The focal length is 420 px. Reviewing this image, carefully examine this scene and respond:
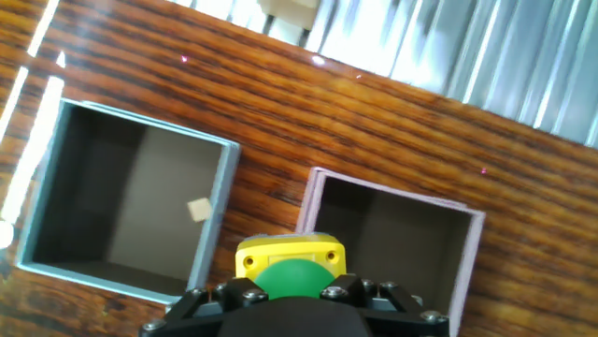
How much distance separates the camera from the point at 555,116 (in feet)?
1.46

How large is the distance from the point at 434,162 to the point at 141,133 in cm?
29.9

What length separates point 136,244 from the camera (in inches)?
16.51

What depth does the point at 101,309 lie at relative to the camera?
42.4 cm

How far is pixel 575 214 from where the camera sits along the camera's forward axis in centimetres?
43.9

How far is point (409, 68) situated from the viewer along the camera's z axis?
0.44 meters

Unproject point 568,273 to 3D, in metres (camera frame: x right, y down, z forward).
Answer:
(0.275, 0.113, 0.437)

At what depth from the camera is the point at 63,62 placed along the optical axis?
429 mm

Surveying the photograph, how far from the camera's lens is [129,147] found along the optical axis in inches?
16.55

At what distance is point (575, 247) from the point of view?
43.8 cm

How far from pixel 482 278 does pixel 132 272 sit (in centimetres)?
34.8

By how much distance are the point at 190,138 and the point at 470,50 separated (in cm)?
30.4

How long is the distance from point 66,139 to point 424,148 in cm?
34.0

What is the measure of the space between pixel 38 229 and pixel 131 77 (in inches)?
6.60

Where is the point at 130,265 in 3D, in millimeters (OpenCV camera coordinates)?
(-169, 99, 419)

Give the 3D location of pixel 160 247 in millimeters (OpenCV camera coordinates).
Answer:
(-141, 82, 421)

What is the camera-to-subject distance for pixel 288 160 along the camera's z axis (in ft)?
1.42

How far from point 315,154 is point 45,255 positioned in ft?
0.88
